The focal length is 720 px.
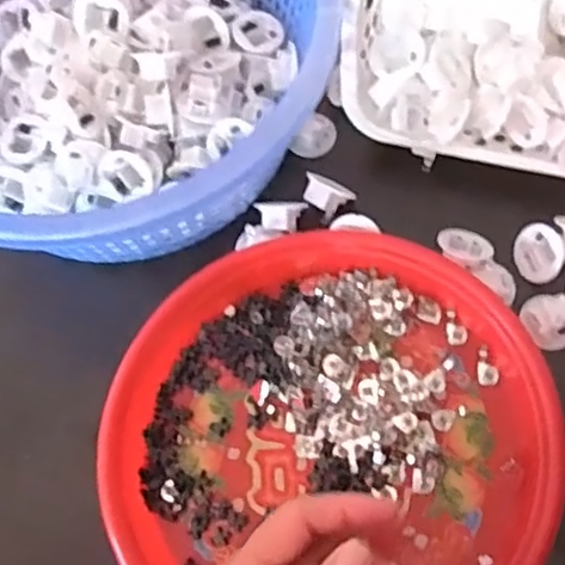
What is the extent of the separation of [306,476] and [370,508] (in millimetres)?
84

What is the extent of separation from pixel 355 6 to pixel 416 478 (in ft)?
0.849

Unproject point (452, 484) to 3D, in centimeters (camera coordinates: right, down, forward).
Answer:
(9.2, 10.9, 37.8)

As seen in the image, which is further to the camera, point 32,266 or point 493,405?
point 32,266

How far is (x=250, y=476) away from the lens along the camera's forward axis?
39.2cm

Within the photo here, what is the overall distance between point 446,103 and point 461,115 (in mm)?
12

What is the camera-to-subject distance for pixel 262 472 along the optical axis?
0.392 metres

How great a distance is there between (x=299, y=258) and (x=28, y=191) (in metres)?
0.168

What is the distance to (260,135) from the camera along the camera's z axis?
0.363m

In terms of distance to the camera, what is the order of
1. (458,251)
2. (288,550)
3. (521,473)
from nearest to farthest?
(288,550) < (521,473) < (458,251)

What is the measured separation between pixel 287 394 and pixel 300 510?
0.347ft

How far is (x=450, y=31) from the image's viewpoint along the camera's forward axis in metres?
0.426

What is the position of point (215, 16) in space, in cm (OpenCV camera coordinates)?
(-4.2, -16.9, 47.7)

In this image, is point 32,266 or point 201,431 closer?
point 201,431

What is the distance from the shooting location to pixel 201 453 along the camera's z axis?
40.0cm

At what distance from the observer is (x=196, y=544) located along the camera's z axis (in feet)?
1.240

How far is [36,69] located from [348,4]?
0.705ft

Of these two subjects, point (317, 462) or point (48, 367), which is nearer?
point (317, 462)

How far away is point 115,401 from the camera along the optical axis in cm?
39.4

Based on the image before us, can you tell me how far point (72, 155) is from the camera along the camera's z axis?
446mm

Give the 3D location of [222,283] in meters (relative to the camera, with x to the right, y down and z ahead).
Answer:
(-0.035, 0.001, 0.425)

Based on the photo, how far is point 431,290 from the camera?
1.382 ft

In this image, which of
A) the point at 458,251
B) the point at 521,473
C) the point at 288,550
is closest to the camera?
the point at 288,550
